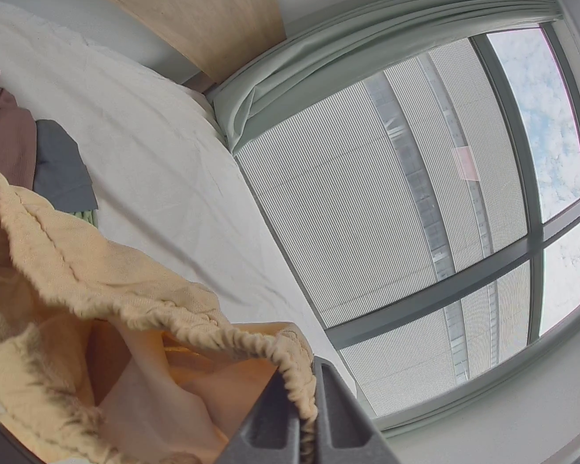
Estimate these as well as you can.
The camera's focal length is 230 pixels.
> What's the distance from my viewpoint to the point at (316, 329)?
Approx. 1163 millimetres
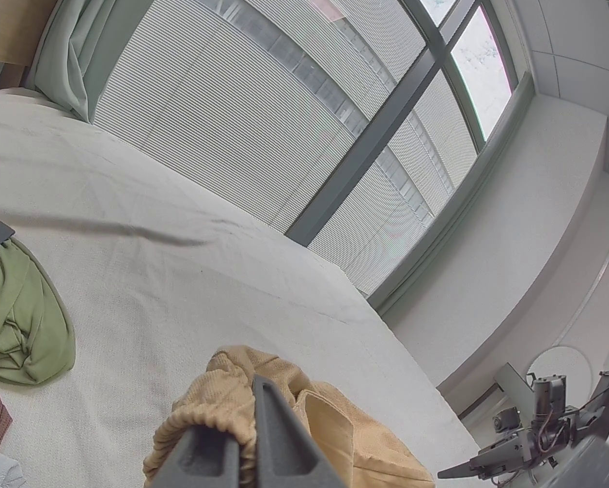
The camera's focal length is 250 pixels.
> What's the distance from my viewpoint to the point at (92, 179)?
Approx. 411 millimetres
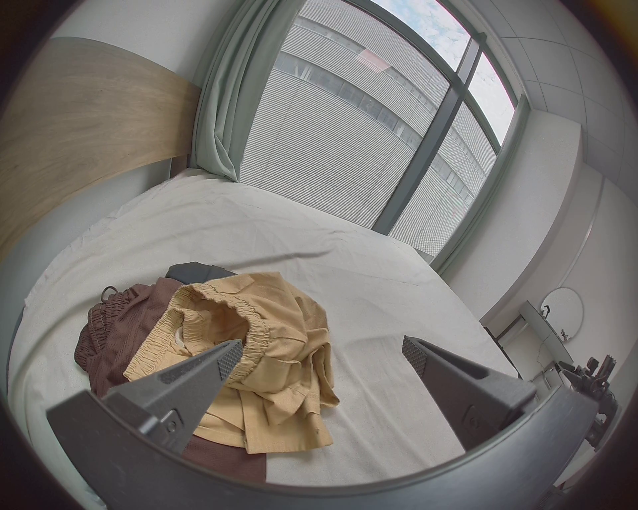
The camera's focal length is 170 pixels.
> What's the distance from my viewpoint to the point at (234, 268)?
Approx. 403 millimetres
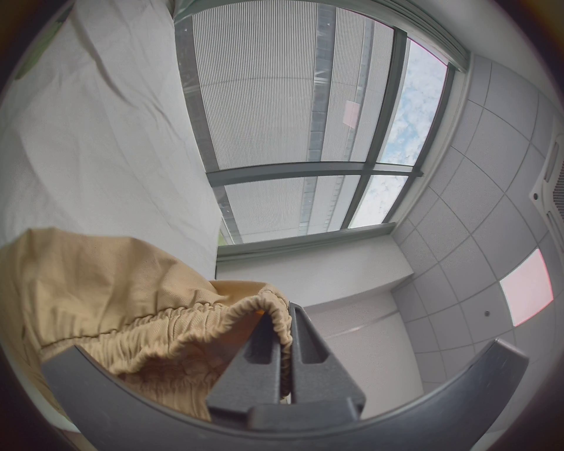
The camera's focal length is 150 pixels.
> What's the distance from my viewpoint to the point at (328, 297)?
Approx. 1757 millimetres
